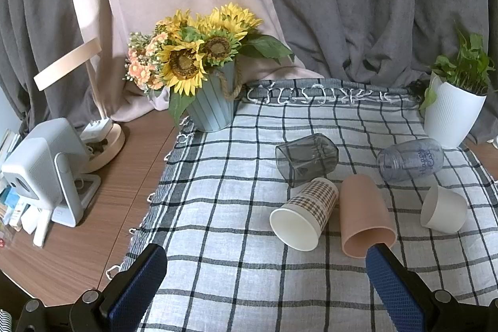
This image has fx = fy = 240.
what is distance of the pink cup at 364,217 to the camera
The pink cup at 364,217 sits about 27.9 centimetres away.

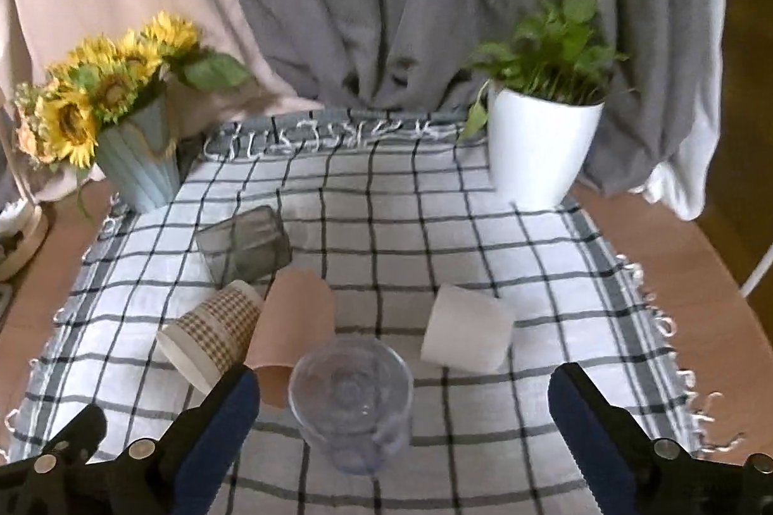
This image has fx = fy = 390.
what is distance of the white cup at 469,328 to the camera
The white cup at 469,328 sits about 29.2 centimetres away.

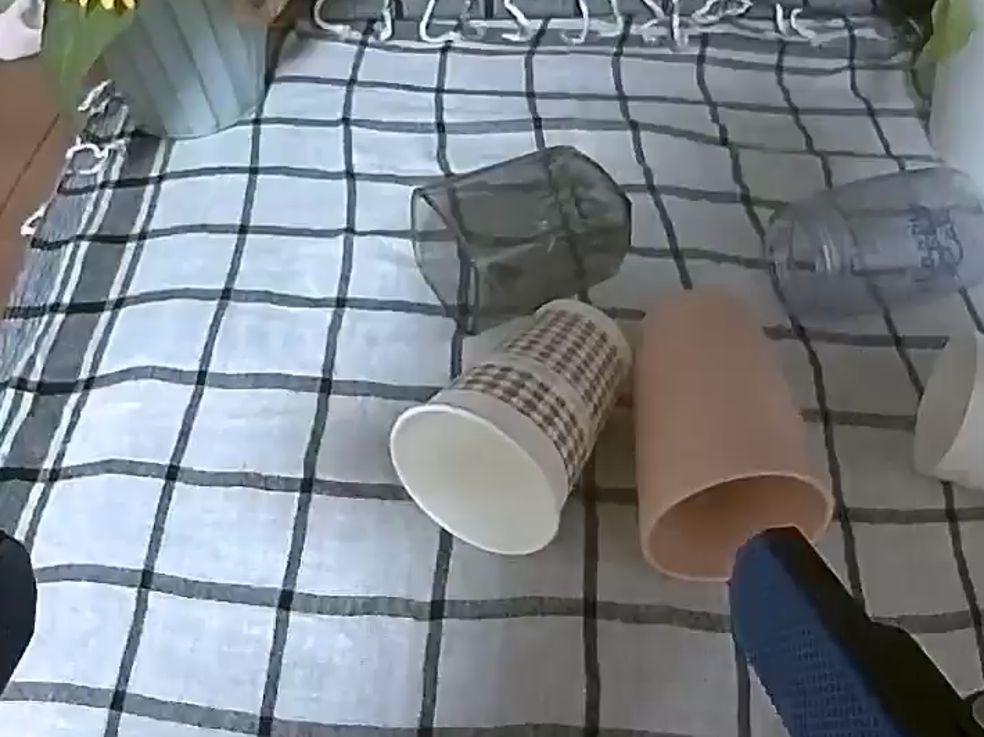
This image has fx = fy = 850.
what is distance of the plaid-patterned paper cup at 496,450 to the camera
The plaid-patterned paper cup at 496,450 sits about 29.6 centimetres away.

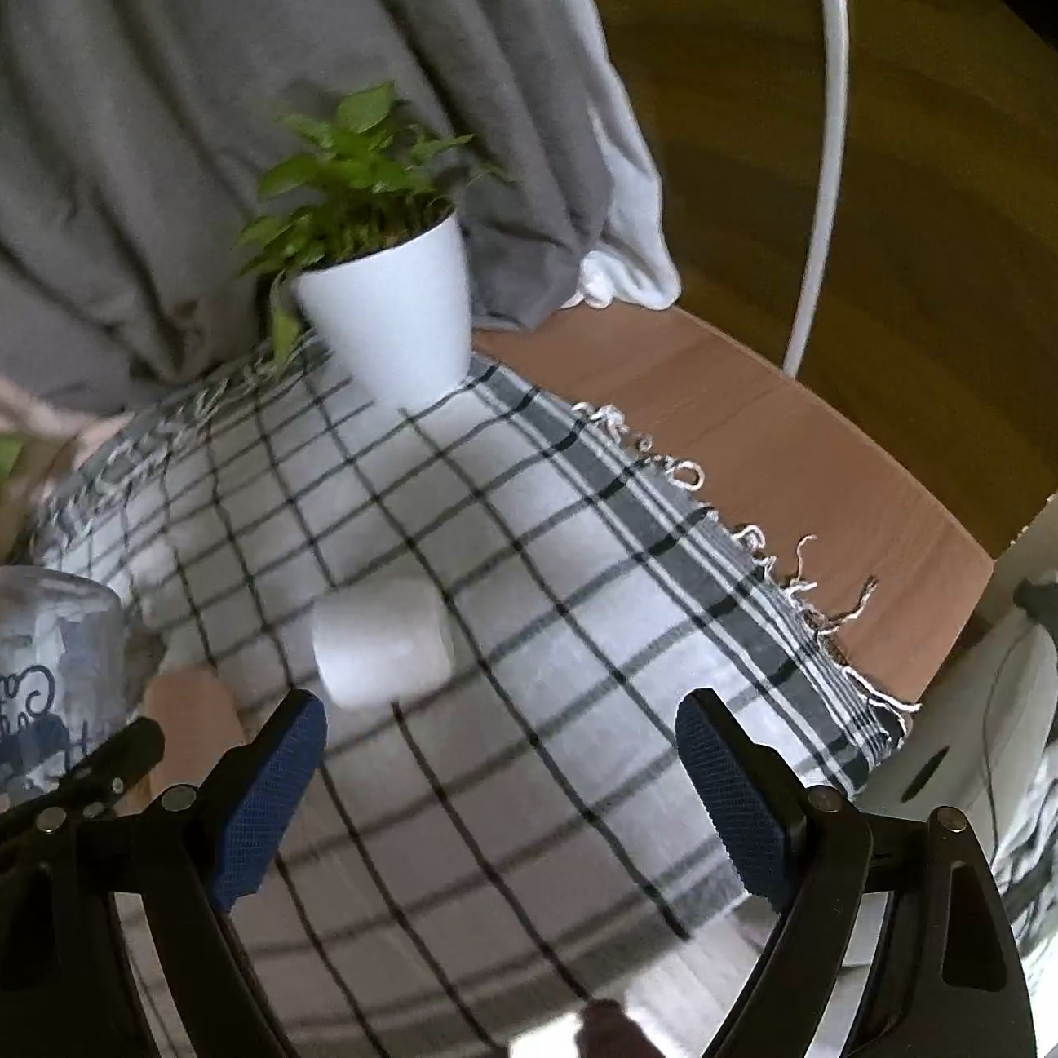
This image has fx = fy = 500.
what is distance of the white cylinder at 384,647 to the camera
The white cylinder at 384,647 sits about 24.6 centimetres away.

